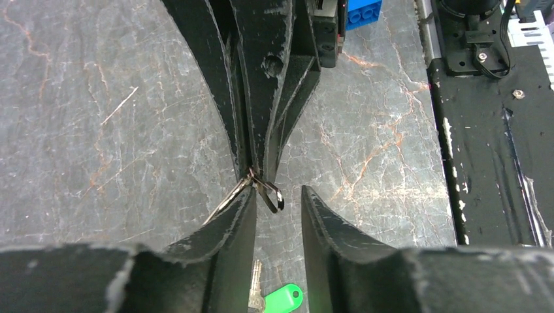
camera to the green key distance pls
I need it in centimeters.
around 26 cm

